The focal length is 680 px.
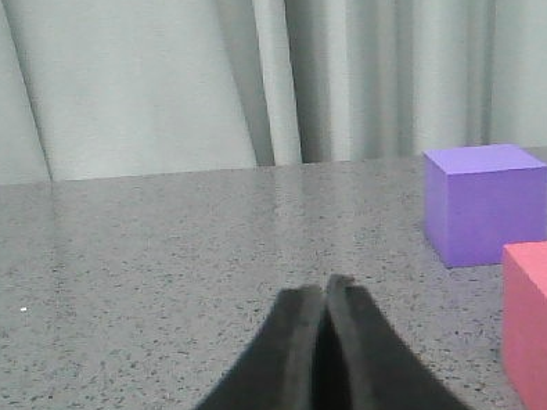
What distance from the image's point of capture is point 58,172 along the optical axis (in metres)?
0.69

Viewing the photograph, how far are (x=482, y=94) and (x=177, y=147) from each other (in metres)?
0.32

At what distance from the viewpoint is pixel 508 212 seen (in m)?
0.40

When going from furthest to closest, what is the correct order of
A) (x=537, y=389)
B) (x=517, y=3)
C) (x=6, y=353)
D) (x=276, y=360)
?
(x=517, y=3)
(x=6, y=353)
(x=537, y=389)
(x=276, y=360)

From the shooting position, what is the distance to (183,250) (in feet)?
1.57

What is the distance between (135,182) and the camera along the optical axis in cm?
65.4

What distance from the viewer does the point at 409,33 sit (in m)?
0.66

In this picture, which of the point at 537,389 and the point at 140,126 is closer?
the point at 537,389

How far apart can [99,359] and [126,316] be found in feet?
0.14

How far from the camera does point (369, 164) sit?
25.79 inches

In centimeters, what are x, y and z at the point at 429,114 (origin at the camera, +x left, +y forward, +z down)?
(-15.5, 66.3, -9.0)

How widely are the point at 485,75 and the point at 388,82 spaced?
102mm

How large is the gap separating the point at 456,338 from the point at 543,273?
85 millimetres

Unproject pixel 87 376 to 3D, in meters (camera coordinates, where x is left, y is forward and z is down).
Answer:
(0.087, 0.334, 0.081)

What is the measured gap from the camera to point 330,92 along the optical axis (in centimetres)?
67.1

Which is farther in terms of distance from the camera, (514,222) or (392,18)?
(392,18)

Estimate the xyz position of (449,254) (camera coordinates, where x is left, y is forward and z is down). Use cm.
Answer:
(-10.7, 40.8, 3.0)

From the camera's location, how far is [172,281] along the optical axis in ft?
1.41

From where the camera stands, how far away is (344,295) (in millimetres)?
108

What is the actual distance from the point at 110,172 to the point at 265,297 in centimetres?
33.9

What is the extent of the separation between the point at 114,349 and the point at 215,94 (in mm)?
352

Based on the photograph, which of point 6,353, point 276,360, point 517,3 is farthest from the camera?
point 517,3

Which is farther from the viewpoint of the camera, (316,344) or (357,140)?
(357,140)
